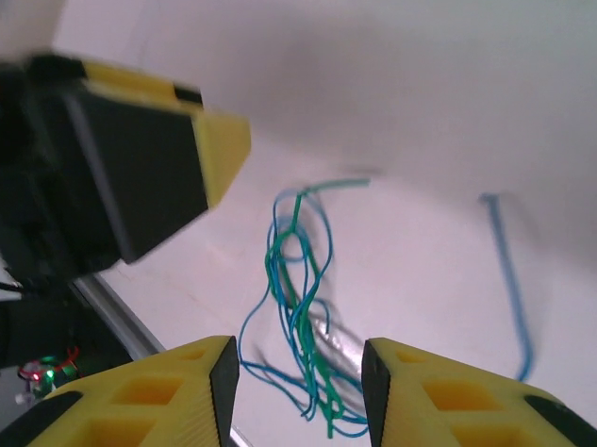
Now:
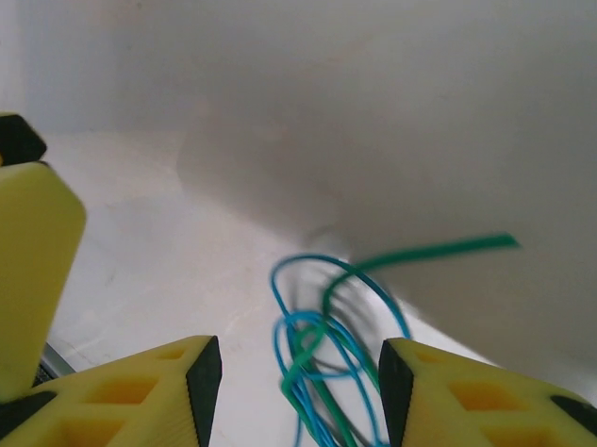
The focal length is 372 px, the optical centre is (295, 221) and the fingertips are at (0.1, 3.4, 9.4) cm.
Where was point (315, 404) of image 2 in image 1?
[279, 278]
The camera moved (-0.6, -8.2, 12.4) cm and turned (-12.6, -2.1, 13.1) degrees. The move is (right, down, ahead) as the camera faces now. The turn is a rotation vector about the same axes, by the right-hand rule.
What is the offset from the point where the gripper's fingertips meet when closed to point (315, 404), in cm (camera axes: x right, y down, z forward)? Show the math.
In image 1: (279, 278)
Lens distortion: small
With the camera's turn undone = (279, 278) rotated by (12.6, 2.1, -13.1) degrees = (297, 197)
Disparity in y = 197 - 404 = -207 px
Pixels from centre = 197 - 221 = -24 px
Depth = (focal length × move down - pixels from centre × move ahead) / disparity = (372 × (-8.2) - (-24) × 12.4) / (-207) = (-3050.4 - (-297.6)) / (-207) = -2752.8 / (-207) = 13.3 cm
Right of the camera = (x - centre x) × depth / focal length = (315 - 295) × 13.3 / 372 = 0.7 cm
Down from the camera = (y - centre y) × depth / focal length = (404 - 221) × 13.3 / 372 = 6.5 cm
Offset = (right, down, depth) - fingertips = (0.7, 6.5, 13.3) - (0.1, 3.4, 9.4) = (0.6, 3.1, 3.9) cm
Would closing now pinch that exact spot? no
